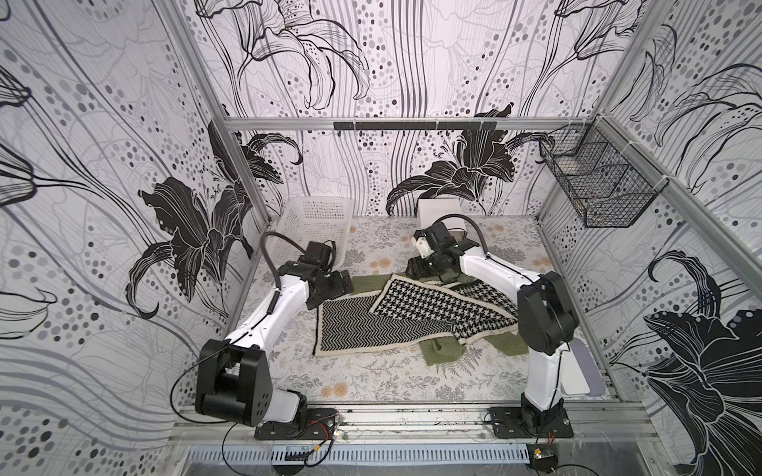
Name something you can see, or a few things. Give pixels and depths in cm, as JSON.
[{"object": "small black electronics box", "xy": [544, 457], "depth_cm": 72.3}, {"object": "aluminium base rail", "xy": [584, 420], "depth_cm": 76.4}, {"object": "white slotted cable duct", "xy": [483, 453], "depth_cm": 71.0}]
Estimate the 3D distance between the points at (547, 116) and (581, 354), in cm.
74.0
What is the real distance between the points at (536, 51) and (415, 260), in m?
0.67
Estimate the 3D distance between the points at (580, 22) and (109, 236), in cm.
119.9
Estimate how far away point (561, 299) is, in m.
0.53
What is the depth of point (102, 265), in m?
0.56
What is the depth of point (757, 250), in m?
0.54
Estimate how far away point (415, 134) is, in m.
1.00
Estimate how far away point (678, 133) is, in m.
0.68
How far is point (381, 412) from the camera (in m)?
0.78
